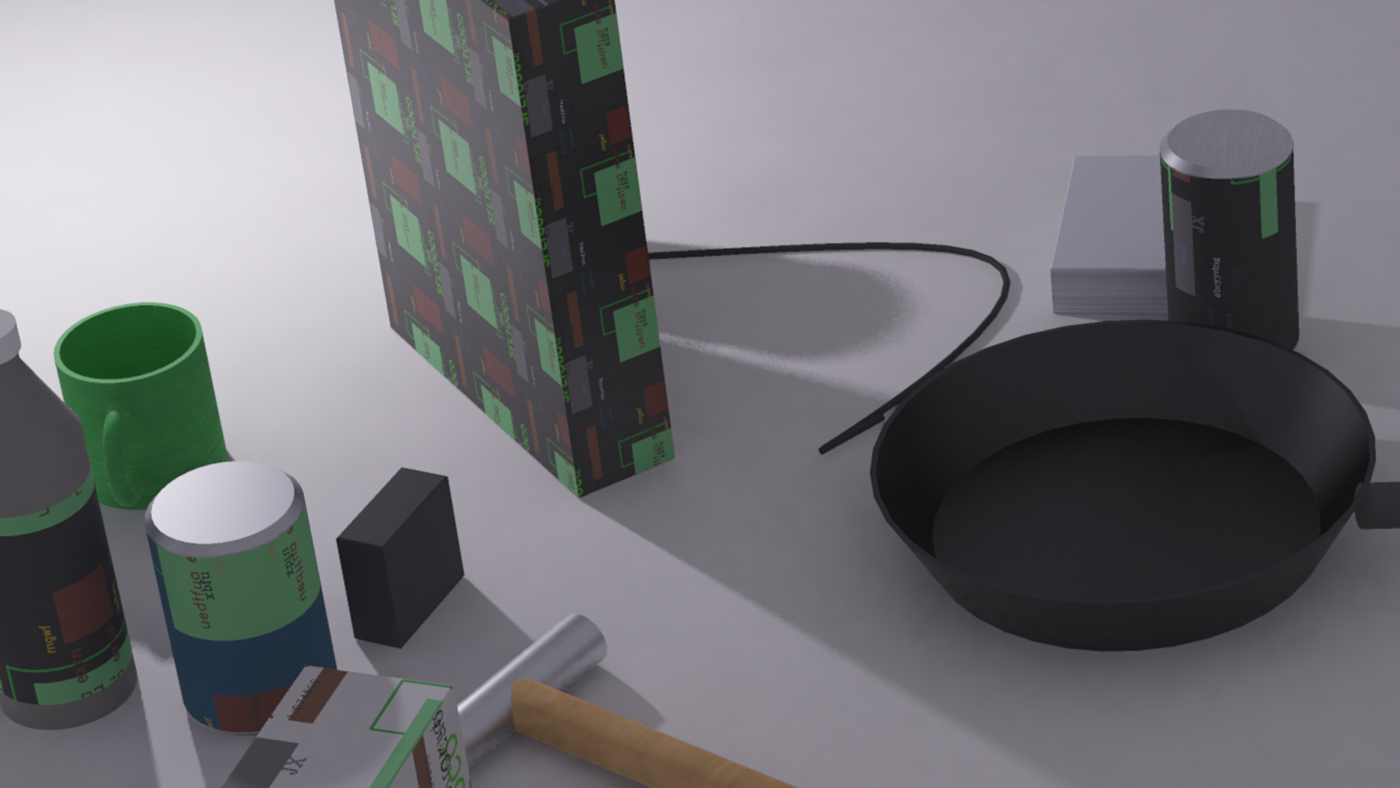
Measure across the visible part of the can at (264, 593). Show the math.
Physical size ≈ 7.3 cm
Edges: (164, 613), (320, 582)
Size in pixels = √((320 − 164)² + (613 − 582)²) = 159 px
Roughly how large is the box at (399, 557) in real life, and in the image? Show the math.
Physical size ≈ 7.4 cm
Edges: (387, 482), (413, 634)
Size in pixels = √((413 − 387)² + (634 − 482)²) = 154 px
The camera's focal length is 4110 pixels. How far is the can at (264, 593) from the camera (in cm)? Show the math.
Depth = focal length × physical size ÷ size in pixels = 4110 × 7.3 ÷ 159 = 188.7 cm
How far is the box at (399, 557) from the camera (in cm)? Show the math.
Depth = focal length × physical size ÷ size in pixels = 4110 × 7.4 ÷ 154 = 197.5 cm
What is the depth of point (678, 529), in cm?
202.1
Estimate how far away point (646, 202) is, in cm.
229.3
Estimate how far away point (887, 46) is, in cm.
241.6
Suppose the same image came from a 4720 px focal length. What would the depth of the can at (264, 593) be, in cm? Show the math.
Depth = focal length × physical size ÷ size in pixels = 4720 × 7.3 ÷ 159 = 216.7 cm
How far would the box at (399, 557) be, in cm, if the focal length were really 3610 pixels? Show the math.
Depth = focal length × physical size ÷ size in pixels = 3610 × 7.4 ÷ 154 = 173.5 cm
